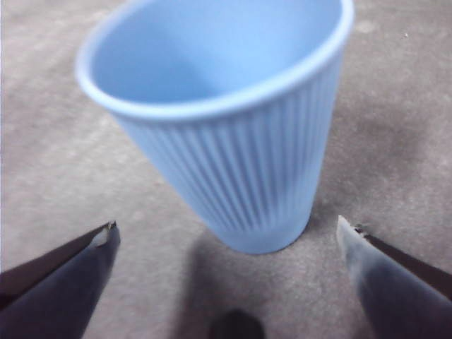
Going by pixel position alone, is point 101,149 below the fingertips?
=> no
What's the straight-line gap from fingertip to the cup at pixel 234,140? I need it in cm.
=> approximately 6.2 centimetres
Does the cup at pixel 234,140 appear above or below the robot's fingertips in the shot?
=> above
